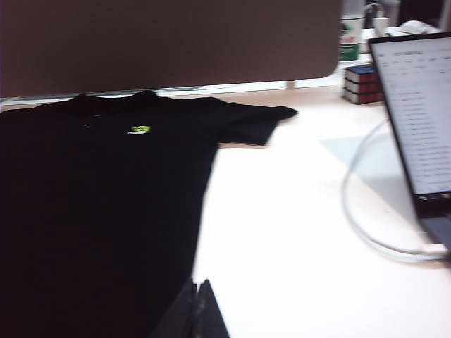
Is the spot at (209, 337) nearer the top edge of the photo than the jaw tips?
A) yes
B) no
B
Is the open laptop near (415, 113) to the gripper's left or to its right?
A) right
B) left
A
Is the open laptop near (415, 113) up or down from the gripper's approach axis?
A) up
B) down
B
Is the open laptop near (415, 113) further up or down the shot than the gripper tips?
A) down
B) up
B
